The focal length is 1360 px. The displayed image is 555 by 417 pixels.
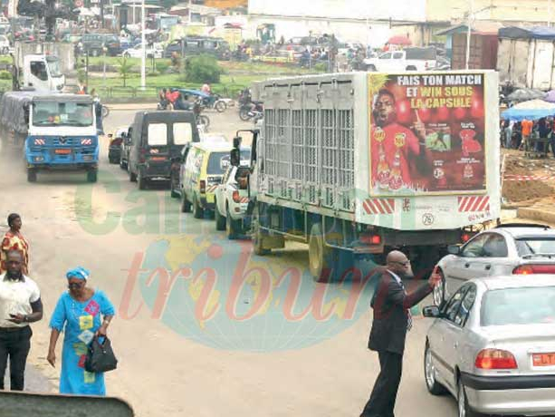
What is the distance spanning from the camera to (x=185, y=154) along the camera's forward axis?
3177 centimetres

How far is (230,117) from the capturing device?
61.8 meters

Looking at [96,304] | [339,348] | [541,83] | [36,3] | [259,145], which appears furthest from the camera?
[36,3]

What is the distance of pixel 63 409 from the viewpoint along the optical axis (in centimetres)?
472

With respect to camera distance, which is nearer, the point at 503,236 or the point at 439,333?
the point at 439,333

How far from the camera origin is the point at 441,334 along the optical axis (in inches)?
460

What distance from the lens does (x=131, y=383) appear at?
1320 cm

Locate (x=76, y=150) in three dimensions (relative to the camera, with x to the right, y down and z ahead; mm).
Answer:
(-5478, -1592, 36894)

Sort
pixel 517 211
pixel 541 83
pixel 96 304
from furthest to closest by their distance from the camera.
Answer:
pixel 541 83, pixel 517 211, pixel 96 304

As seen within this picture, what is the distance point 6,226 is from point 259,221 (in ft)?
21.7

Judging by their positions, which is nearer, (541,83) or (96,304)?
(96,304)

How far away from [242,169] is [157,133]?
33.7 feet

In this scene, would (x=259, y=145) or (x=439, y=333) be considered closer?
(x=439, y=333)

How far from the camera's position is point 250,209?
24699 mm

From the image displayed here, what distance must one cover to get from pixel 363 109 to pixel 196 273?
4.35 metres

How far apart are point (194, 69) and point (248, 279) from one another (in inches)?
2305

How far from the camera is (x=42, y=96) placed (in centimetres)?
3797

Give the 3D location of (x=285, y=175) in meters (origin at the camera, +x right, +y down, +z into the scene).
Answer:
(0.13, -0.54, 22.11)

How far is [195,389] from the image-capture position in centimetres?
1290

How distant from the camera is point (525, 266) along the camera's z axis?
51.8ft

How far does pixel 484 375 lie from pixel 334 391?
2.69 meters

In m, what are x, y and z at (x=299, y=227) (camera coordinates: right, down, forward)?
(0.35, 0.32, 22.02)

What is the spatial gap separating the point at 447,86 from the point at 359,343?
4.86 metres
